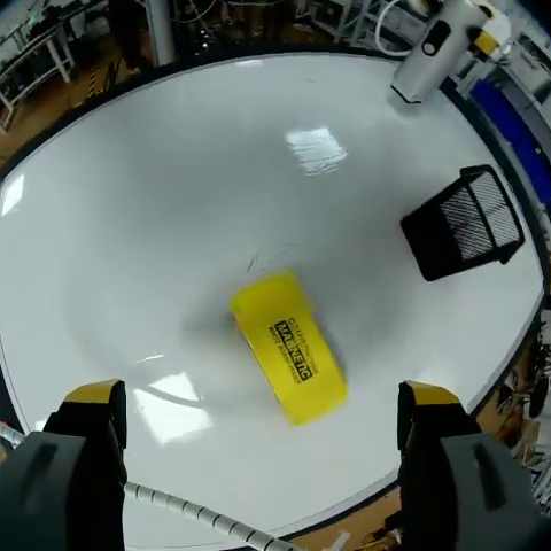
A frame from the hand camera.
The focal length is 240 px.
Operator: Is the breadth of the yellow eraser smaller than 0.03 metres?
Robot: no
